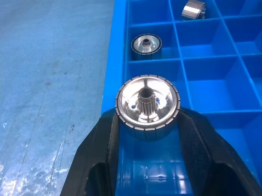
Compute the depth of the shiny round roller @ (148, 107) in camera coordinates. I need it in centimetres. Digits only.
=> 9.3
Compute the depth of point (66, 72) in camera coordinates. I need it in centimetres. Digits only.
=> 22.6
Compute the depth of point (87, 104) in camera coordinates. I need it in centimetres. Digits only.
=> 18.9
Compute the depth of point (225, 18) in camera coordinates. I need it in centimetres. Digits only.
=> 16.7
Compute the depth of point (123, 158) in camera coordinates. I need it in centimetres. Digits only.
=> 9.6
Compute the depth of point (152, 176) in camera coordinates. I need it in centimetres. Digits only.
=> 12.9
